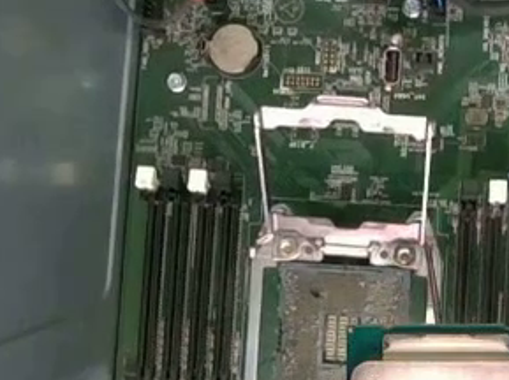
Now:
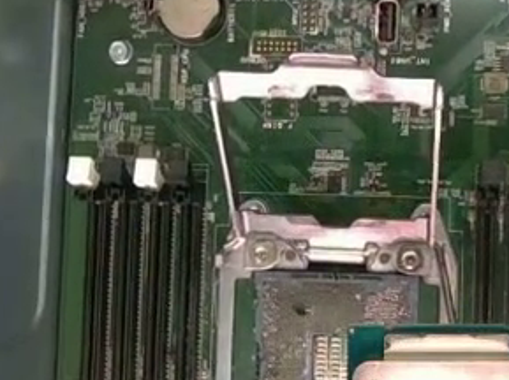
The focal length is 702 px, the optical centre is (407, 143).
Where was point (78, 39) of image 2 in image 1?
[142, 70]
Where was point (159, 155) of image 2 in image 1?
[206, 166]
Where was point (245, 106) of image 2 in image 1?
[279, 132]
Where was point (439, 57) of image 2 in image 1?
[433, 94]
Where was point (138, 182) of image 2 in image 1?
[191, 188]
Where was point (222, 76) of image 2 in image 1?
[264, 110]
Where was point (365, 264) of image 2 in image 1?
[368, 258]
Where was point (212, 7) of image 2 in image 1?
[252, 49]
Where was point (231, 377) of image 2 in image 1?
[258, 346]
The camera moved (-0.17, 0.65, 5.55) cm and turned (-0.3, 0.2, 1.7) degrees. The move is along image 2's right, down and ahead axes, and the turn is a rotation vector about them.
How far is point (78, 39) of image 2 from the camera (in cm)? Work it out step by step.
Match in image 1: (142, 70)
Lens distortion: small
Without the rotation = (142, 70) rotated by (0.3, -0.2, -1.7) degrees = (137, 74)
Disparity in x = 137 - 78 = 59 px
Pixels from centre = 137 - 407 = -270 px
Depth = (focal length · move right - pixels from centre · move ahead) / disparity = (702 · (-0.17) - (-270) · 5.55) / 59 = (-119.34 - (-1498.5)) / 59 = 1379.16 / 59 = 23.4 cm
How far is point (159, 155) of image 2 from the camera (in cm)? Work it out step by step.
Match in image 1: (206, 166)
Lens distortion: small
Without the rotation = (206, 166) rotated by (0.3, -0.2, -1.7) degrees = (204, 168)
Disparity in x = 204 - 159 = 45 px
Pixels from centre = 204 - 407 = -203 px
Depth = (focal length · move right - pixels from centre · move ahead) / disparity = (702 · (-0.17) - (-203) · 5.55) / 45 = (-119.34 - (-1126.65)) / 45 = 1007.31 / 45 = 22.4 cm
